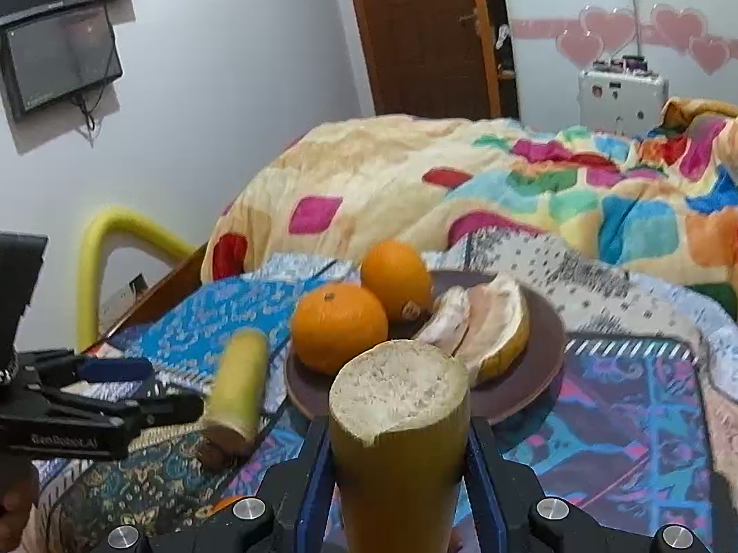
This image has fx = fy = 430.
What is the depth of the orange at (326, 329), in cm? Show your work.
Real size ≈ 6.6 cm
Edges: (294, 351), (376, 296)
Size in pixels = sqrt((376 - 294)^2 + (351 - 296)^2) = 99 px
Depth = focal length * real size / size in pixels = 430 * 6.6 / 99 = 28.7 cm
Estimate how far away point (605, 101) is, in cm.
134.7
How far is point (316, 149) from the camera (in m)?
0.811
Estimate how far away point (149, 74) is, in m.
1.159
